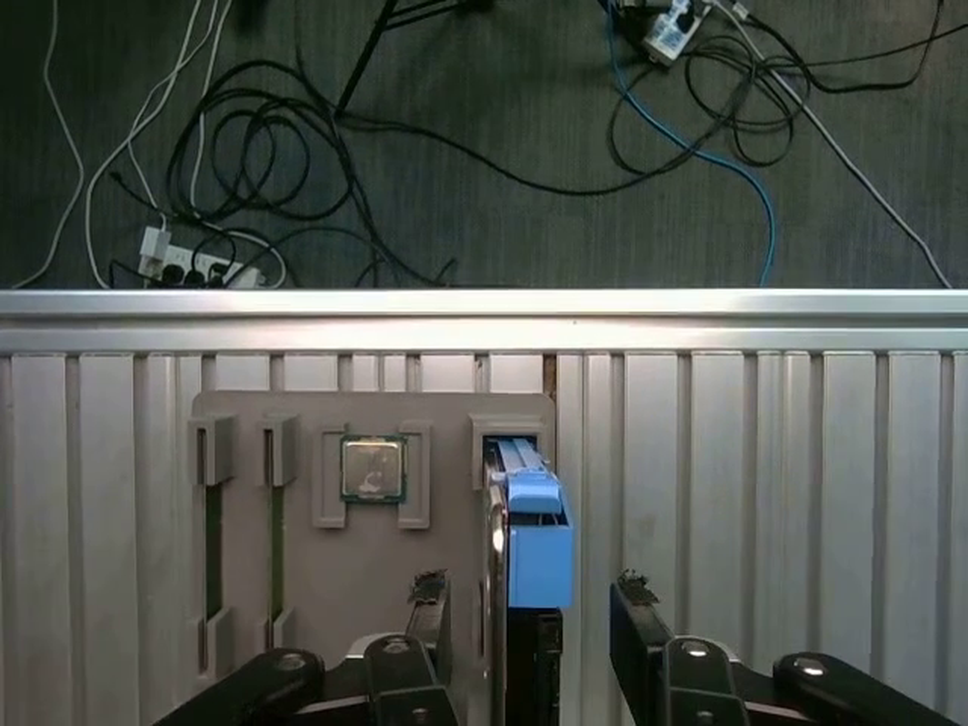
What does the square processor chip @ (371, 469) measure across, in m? 0.035 meters
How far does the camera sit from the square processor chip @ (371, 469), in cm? 32.9 centimeters
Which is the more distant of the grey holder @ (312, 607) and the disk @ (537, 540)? the grey holder
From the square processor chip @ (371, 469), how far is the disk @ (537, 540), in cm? 15.9 centimeters
